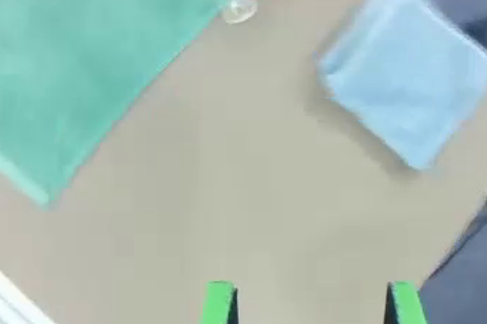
The blue towel @ (403, 69) measures 18.0 centimeters across.
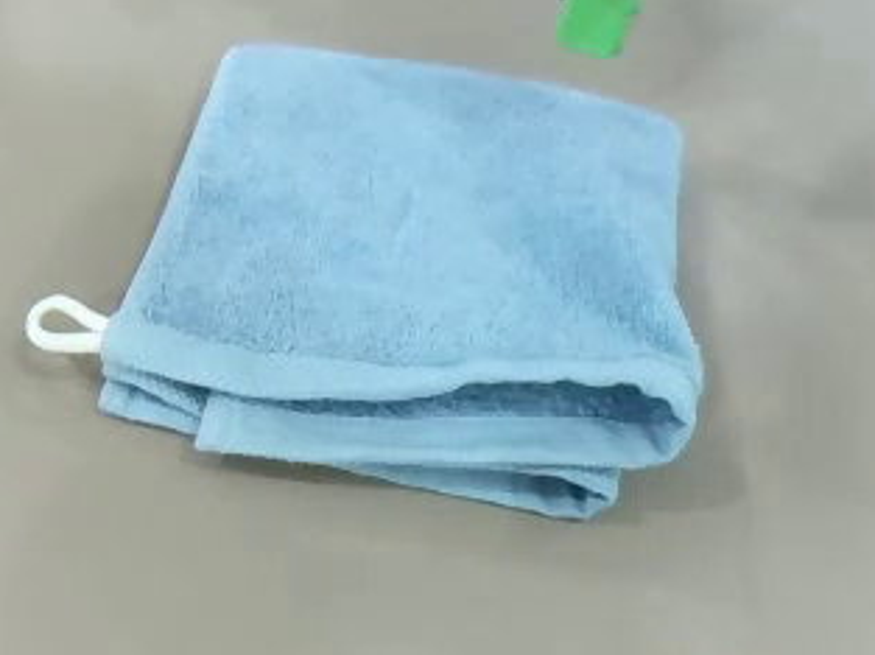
The towel measures 19.1 centimeters across.
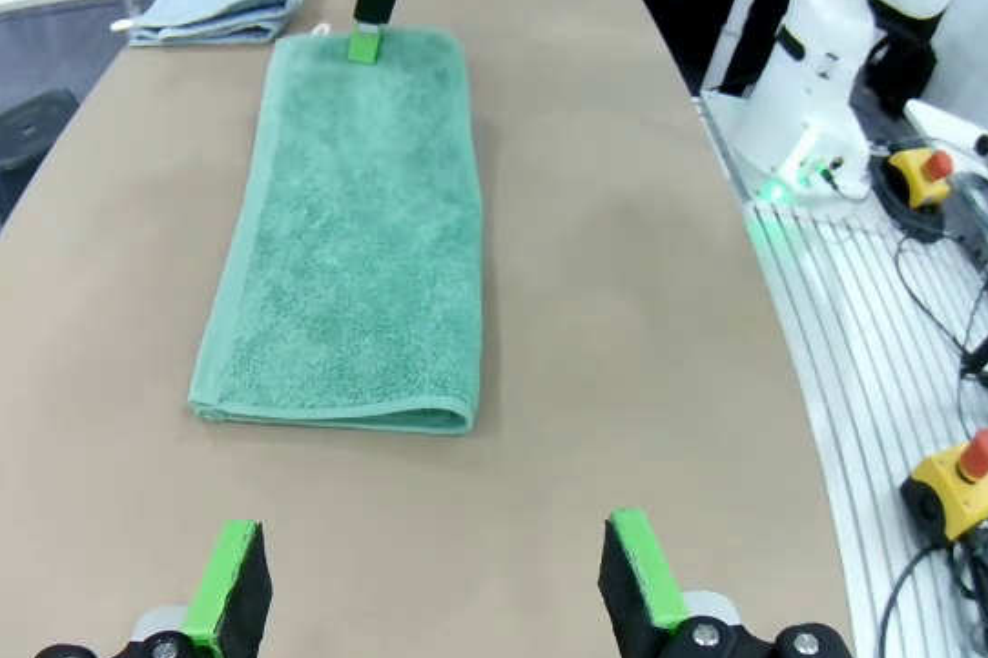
The green towel measures 16.7 centimeters across.
